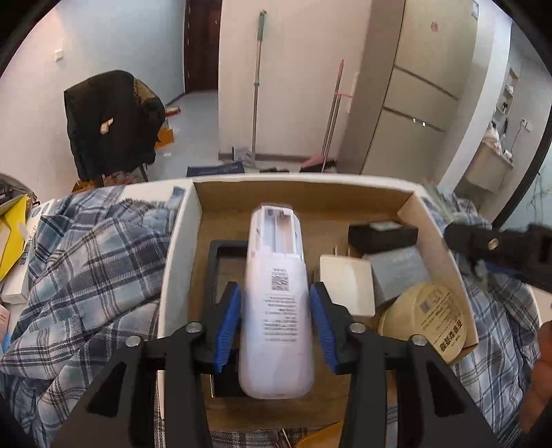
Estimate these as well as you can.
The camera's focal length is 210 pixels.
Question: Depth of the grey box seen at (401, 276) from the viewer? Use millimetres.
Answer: ~156 millimetres

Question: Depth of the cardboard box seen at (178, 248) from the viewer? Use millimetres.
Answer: ~135 millimetres

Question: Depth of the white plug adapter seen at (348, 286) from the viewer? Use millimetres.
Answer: ~147 millimetres

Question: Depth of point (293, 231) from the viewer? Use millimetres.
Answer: ~157 millimetres

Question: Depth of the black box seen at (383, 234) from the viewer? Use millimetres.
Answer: ~170 millimetres

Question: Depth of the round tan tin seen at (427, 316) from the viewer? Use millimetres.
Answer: ~108 millimetres

